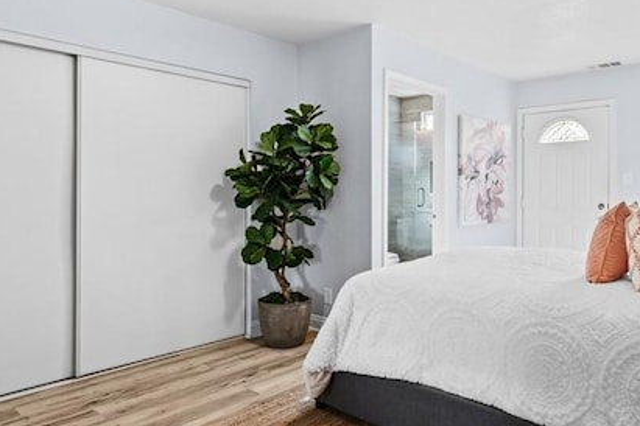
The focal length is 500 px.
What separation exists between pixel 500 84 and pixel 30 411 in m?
4.88

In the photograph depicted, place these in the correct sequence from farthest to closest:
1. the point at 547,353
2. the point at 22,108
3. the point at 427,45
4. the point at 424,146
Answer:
the point at 424,146
the point at 427,45
the point at 22,108
the point at 547,353

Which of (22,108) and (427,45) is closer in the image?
(22,108)

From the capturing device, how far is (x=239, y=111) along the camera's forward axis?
3.92 metres

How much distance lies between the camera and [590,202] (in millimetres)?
4979

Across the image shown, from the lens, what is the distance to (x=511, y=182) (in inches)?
215

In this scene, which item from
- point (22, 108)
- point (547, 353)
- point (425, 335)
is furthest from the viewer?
point (22, 108)

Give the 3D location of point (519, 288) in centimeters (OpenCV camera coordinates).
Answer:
(79, 30, 193)

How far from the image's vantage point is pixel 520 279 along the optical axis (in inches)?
82.2

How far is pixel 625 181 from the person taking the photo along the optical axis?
15.5 feet

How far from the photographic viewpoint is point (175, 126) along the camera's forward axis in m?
3.58

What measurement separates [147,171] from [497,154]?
11.4 ft

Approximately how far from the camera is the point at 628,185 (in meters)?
4.72

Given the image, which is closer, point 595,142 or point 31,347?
point 31,347

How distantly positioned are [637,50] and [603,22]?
0.95 meters

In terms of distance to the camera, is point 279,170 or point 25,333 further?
point 279,170

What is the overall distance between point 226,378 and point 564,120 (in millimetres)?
4256

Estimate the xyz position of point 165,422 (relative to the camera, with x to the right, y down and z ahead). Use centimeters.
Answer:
(-74, 102, 256)

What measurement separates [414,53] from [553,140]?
7.00 feet

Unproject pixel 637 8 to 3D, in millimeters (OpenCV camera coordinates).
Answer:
(2149, -1387, 3212)

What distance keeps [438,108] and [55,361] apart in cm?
348

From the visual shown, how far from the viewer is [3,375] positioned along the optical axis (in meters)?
2.93

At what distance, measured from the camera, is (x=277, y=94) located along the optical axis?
13.7 feet
